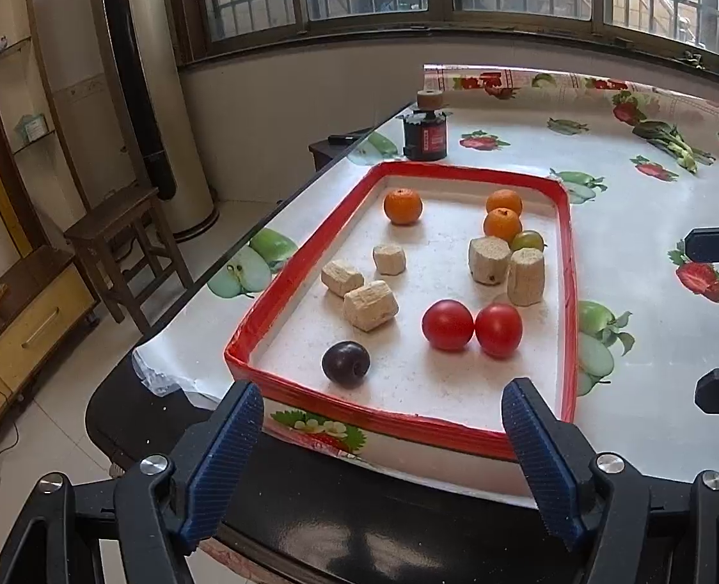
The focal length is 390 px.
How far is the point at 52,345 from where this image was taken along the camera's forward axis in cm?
125.8

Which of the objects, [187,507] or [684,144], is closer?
[187,507]

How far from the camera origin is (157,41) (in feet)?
4.59

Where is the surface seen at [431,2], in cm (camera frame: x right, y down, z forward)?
(27.5, -117.0, 126.0)

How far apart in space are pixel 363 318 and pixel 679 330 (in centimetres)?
24.4

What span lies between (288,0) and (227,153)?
894mm

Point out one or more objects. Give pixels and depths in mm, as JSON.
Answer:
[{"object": "red-rimmed white tray", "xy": [570, 269], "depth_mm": 261}, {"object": "tall air conditioner", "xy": [145, 71], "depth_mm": 1410}, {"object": "dark plum", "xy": [346, 363], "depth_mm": 227}, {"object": "fruit-print tablecloth", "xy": [657, 218], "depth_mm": 341}, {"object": "wooden stool", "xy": [111, 215], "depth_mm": 1281}, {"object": "dark red-labelled jar", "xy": [426, 132], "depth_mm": 471}]

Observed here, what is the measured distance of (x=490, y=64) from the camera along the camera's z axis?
1254mm

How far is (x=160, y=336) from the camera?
0.862 feet

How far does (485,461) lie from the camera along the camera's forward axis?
7.30 inches

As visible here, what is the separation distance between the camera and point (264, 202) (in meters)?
2.15

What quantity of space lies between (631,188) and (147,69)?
6.214 feet

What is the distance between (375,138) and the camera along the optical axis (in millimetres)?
513

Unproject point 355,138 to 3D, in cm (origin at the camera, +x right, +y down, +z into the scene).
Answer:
(-1.7, -55.1, 134.5)

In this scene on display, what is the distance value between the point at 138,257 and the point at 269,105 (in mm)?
1043

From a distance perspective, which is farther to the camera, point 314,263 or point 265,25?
point 265,25

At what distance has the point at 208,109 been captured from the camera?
184.4 centimetres

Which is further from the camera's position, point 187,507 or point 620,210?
point 620,210
